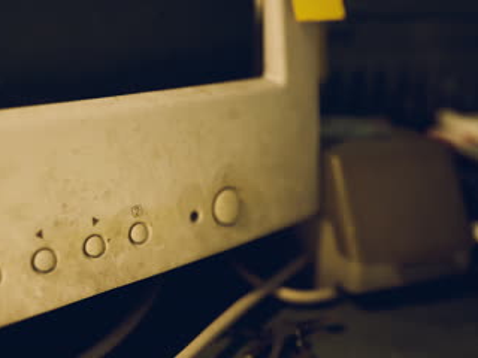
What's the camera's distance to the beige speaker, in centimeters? 62
